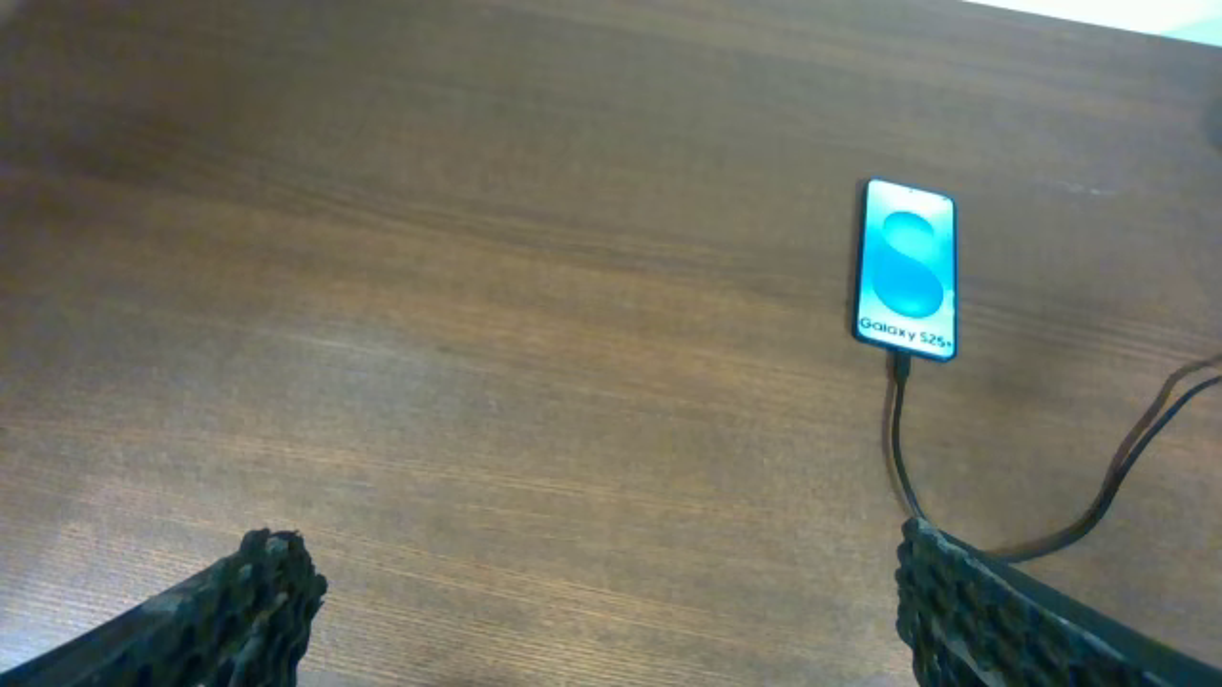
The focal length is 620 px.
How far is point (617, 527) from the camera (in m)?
0.379
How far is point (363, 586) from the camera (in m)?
0.350
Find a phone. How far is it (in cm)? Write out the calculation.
Pixel: (905, 321)
Edge pixels: (858, 266), (955, 273)
Span in the image = √((955 - 858)² + (273 - 266)²) = 97 px
Real span ≈ 7.8 cm
Depth = focal length × real span / span in the image = 620 × 7.8 / 97 = 49.9 cm
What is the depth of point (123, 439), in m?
0.371
